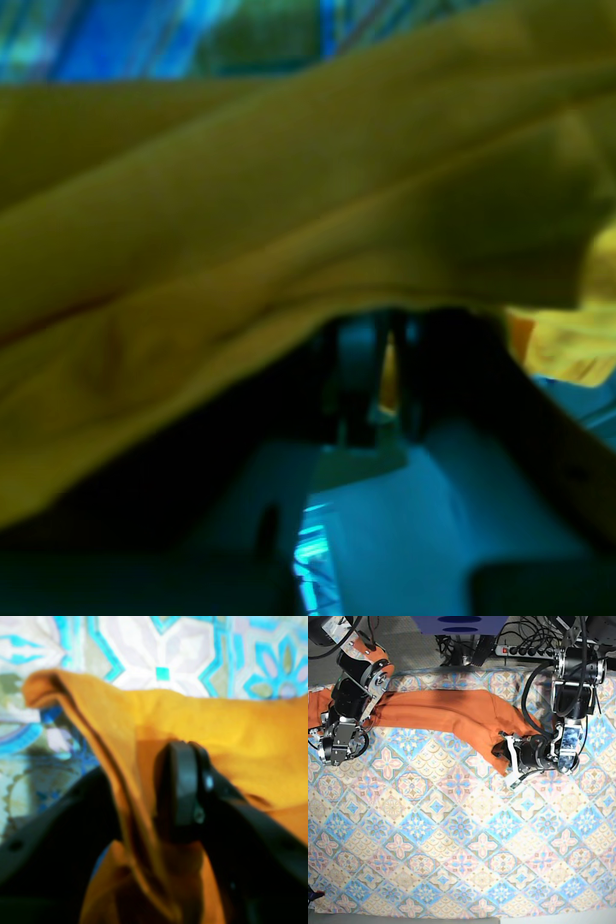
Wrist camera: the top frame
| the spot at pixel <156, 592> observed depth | 4 centimeters |
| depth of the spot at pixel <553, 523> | 5 centimeters |
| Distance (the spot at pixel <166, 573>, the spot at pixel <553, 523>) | 4 centimeters |
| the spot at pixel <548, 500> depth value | 5 centimeters |
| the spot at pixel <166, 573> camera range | 4 centimeters |
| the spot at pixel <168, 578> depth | 4 centimeters |
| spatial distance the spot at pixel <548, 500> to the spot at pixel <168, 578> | 4 centimeters |
